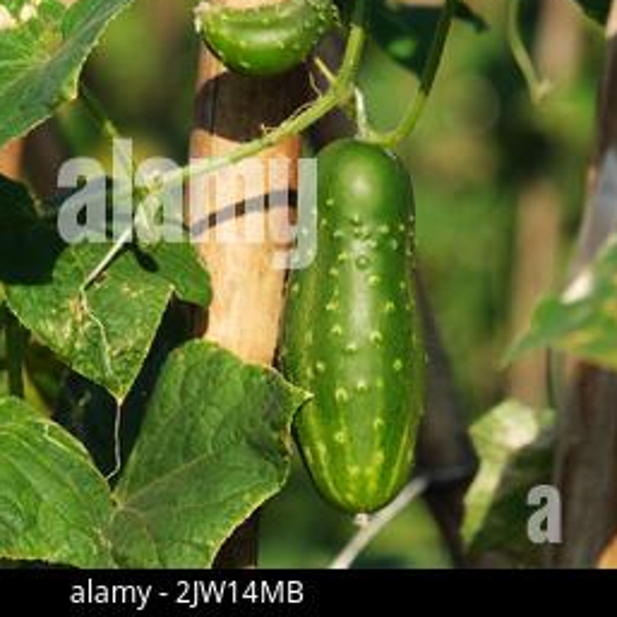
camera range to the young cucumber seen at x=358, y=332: 986 millimetres
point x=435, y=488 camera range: 1270 millimetres
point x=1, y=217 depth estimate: 1061 millimetres
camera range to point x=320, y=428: 996 millimetres
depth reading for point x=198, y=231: 1062 millimetres
